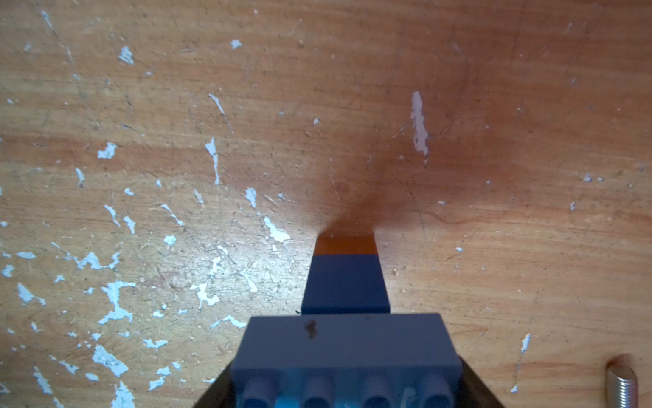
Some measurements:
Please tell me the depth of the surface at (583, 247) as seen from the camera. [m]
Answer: About 0.145 m from the camera.
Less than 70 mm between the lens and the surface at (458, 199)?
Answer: No
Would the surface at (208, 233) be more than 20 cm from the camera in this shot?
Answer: No
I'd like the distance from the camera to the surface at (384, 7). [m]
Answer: 0.124 m or so.
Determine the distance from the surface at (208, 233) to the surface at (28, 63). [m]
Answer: It comes to 0.106 m.
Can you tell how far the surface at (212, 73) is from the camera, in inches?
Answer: 5.4 in.
